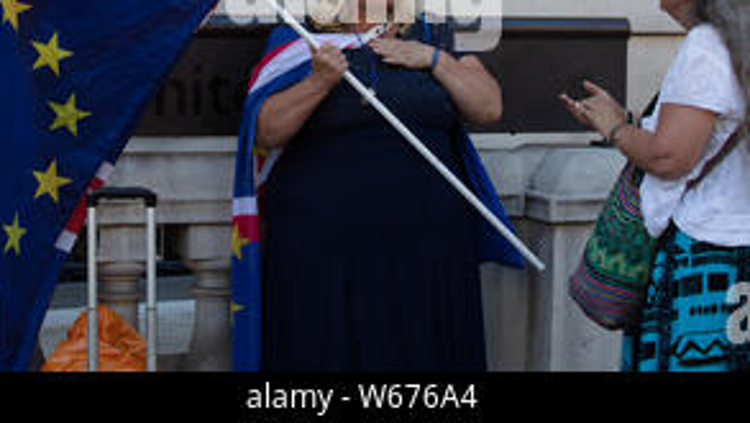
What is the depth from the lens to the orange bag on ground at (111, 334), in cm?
474.2
